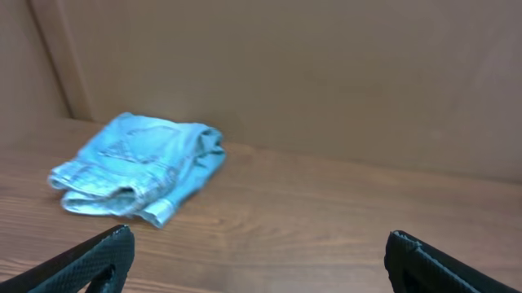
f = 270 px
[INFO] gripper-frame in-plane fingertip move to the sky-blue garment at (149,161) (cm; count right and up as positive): [-20.0, -15.8]
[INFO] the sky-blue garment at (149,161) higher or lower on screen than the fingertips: higher
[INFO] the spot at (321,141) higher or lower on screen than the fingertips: higher
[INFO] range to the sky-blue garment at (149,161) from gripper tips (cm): 42.5
